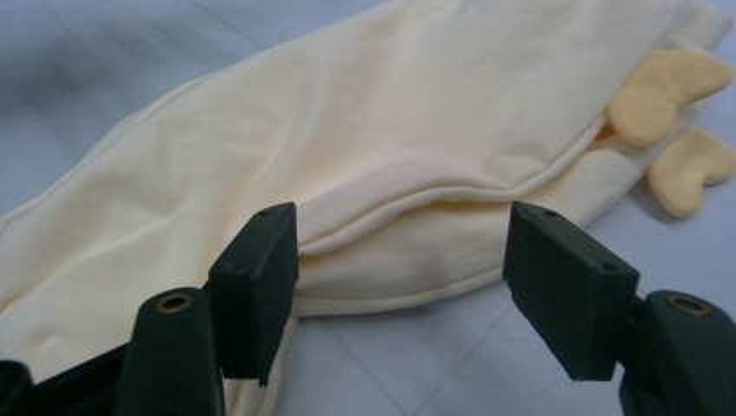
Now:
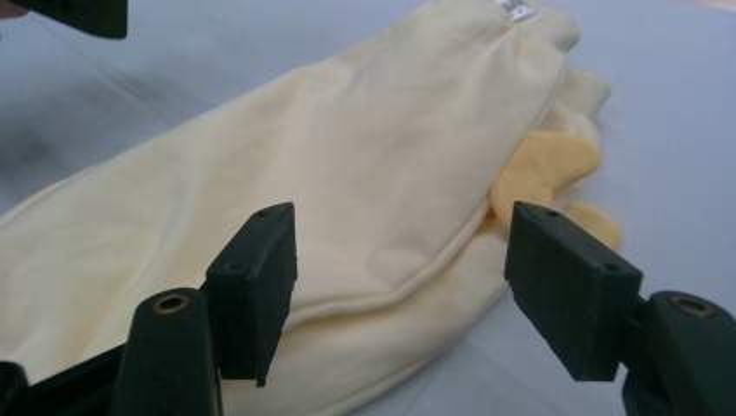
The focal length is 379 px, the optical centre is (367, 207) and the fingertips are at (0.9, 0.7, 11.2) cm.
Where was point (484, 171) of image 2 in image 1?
[601, 89]
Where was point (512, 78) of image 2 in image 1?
[636, 1]
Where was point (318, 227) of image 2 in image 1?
[435, 133]
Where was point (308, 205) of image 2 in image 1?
[422, 115]
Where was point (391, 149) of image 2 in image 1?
[505, 67]
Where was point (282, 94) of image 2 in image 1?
[392, 17]
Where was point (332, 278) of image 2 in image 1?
[452, 173]
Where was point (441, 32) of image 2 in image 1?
out of view
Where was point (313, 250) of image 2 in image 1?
[425, 155]
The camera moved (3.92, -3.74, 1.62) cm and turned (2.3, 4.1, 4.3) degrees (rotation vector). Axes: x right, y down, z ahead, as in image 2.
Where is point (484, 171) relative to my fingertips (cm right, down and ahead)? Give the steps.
In image 1: (601, 89)
Lens distortion: small
Corrected for the turn = (601, 89) rotated by (-2.3, -4.1, -4.3) degrees = (554, 94)
Disparity in y = 94 − 171 = -77 px
Pixels from centre = 94 − 207 = -113 px
Depth = (focal length × move down − pixels from centre × move ahead) / disparity = (379 × (-3.74) − (-113) × 1.62) / (-77) = (-1417.46 − (-183.06)) / (-77) = -1234.4 / (-77) = 16.0 cm
Right of the camera = (x − centre x) × depth / focal length = (484 − 367) × 16.0 / 379 = 4.9 cm
Down from the camera = (y − centre y) × depth / focal length = (171 − 207) × 16.0 / 379 = -1.5 cm
From the fingertips = (right, down, depth) − fingertips = (4.9, -1.5, 16.0) − (0.9, 0.7, 11.2) = (4.0, -2.2, 4.8) cm
Would closing now pinch that exact spot? no
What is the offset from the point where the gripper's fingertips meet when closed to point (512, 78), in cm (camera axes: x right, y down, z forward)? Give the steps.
In image 1: (636, 1)
Lens distortion: small
Corrected for the turn = (636, 1) rotated by (-2.3, -4.1, -4.3) degrees = (578, 12)
Disparity in x = 578 − 512 = 66 px
Pixels from centre = 578 − 367 = 211 px
Depth = (focal length × move right − pixels from centre × move ahead) / disparity = (379 × 3.92 − 211 × 1.62) / 66 = (1485.68 − 341.82) / 66 = 1143.86 / 66 = 17.3 cm
Right of the camera = (x − centre x) × depth / focal length = (512 − 367) × 17.3 / 379 = 6.6 cm
Down from the camera = (y − centre y) × depth / focal length = (78 − 207) × 17.3 / 379 = -5.9 cm
From the fingertips = (right, down, depth) − fingertips = (6.6, -5.9, 17.3) − (0.9, 0.7, 11.2) = (5.7, -6.6, 6.1) cm
Would closing now pinch that exact spot? no
